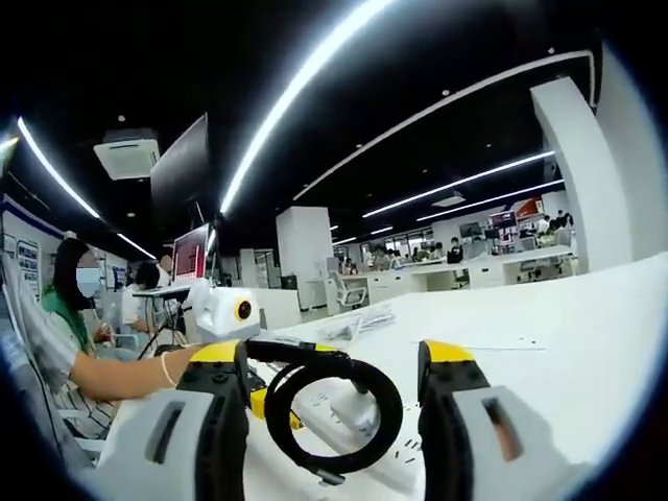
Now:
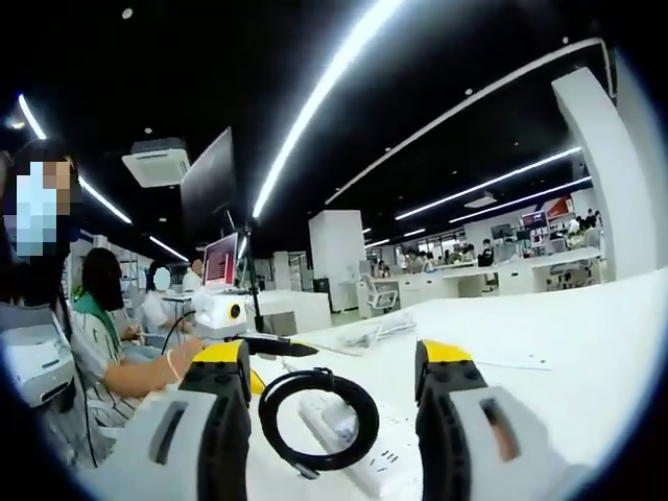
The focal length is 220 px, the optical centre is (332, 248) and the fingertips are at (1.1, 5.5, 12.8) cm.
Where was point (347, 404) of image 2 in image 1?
[362, 392]
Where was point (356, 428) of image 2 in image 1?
[377, 418]
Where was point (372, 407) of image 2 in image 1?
[394, 391]
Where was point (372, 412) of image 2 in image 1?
[395, 397]
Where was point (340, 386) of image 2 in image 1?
[360, 370]
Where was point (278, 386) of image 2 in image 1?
[288, 377]
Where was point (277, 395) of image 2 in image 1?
[289, 385]
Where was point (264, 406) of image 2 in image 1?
[274, 399]
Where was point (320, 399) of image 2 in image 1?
[320, 394]
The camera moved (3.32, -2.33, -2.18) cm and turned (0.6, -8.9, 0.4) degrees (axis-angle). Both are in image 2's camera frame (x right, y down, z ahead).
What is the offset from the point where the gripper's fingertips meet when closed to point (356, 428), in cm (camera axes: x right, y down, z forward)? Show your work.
Same point in image 1: (377, 418)
Lens distortion: too large to triangulate
Depth ≈ 13.7 cm
Right of the camera ≈ 2.0 cm
Down from the camera ≈ 15.0 cm
From the fingertips = (right, down, depth) − fingertips = (2.0, 15.0, 13.7) − (1.1, 5.5, 12.8) = (0.9, 9.5, 0.9) cm
Between the fingers? no
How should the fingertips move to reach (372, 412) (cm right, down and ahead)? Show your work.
Same point in image 1: (395, 397)
Lens distortion: too large to triangulate
Depth ≈ 13.9 cm
Right of the camera ≈ 3.2 cm
Down from the camera ≈ 13.2 cm
From the fingertips = (right, down, depth) − fingertips = (3.2, 13.2, 13.9) − (1.1, 5.5, 12.8) = (2.1, 7.7, 1.1) cm
Between the fingers? no
